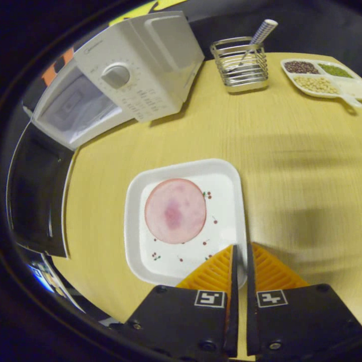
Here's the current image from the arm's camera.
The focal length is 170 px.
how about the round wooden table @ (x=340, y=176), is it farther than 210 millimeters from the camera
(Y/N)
N
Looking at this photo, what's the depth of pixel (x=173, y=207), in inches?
7.2
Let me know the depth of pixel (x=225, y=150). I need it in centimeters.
18.5
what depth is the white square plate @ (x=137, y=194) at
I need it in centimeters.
21.5
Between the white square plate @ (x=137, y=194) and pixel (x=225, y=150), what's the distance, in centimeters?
13.3
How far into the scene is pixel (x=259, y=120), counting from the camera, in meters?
0.178
